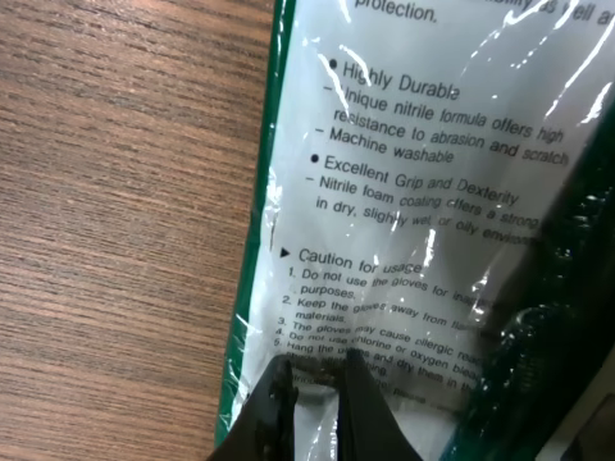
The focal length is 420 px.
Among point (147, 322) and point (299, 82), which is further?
point (147, 322)

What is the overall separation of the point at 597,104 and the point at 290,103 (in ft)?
0.183

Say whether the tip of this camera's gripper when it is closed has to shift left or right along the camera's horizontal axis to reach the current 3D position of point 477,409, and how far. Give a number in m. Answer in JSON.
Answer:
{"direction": "right", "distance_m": 0.039}

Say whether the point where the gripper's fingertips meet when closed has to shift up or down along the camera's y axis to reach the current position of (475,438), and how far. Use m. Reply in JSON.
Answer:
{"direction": "down", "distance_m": 0.017}

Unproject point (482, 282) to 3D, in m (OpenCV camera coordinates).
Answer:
(0.037, 0.011, 0.087)

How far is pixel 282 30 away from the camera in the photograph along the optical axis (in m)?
0.072

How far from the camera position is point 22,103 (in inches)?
3.11

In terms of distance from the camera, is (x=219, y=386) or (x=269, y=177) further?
(x=219, y=386)

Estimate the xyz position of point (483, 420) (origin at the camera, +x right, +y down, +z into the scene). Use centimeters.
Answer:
(4.3, 4.6, 9.9)

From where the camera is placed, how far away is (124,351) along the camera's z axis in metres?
0.102

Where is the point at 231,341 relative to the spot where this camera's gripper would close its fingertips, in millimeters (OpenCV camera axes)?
(-19, -8, 3)

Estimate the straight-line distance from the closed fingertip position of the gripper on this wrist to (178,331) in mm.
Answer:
34

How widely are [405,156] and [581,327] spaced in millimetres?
54

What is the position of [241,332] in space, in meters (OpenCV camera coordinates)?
(-0.015, 0.023, 0.096)

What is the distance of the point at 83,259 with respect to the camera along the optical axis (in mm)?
92

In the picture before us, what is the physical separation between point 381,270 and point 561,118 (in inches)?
1.74

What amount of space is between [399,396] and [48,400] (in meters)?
0.090

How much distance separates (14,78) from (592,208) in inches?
4.41

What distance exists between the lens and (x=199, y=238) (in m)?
0.089

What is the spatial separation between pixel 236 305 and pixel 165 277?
0.017 meters

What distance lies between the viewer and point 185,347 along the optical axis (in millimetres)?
101

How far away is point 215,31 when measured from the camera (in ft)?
0.241

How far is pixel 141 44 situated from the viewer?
0.074m

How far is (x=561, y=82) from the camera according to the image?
0.238ft

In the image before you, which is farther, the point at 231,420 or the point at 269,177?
the point at 231,420
